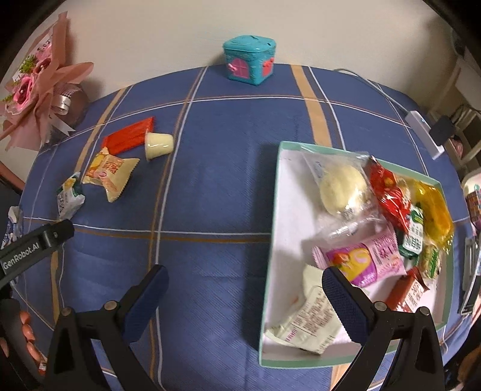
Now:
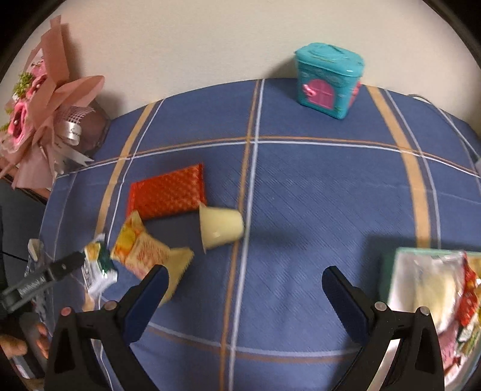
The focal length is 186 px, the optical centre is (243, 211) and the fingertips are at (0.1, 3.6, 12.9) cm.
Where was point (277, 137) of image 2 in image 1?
[206, 98]
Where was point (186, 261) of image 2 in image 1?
[134, 164]
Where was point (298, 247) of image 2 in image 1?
[210, 153]
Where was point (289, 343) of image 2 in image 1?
[201, 222]
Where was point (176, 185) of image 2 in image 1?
[135, 130]
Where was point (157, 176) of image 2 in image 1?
[123, 128]
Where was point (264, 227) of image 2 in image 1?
[188, 144]
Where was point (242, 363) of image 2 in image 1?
[165, 244]
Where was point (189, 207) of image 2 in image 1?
[142, 141]
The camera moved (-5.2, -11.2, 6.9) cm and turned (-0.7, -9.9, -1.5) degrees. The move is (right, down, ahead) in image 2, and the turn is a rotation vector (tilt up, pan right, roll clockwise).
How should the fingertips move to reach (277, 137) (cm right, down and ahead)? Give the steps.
Same point in image 1: (206, 98)
Lens distortion: too large to triangulate
Depth by eye ≈ 20.9 cm
Right of the camera ≈ 4.1 cm
Down from the camera ≈ -9.0 cm
Offset = (right, down, depth) - fingertips = (4.1, -9.0, 20.9) - (0.1, 3.6, 12.9) = (4.0, -12.6, 8.0) cm
Between the fingers? no
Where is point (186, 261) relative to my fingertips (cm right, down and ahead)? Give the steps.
Same point in image 1: (134, 164)
Lens distortion: too large to triangulate
Depth by eye ≈ 15.8 cm
Right of the camera ≈ -5.1 cm
Down from the camera ≈ 4.4 cm
Offset = (right, down, depth) - fingertips = (-5.1, 4.4, 15.8) - (0.1, 3.6, 12.9) = (-5.2, 0.8, 2.9) cm
Between the fingers? no
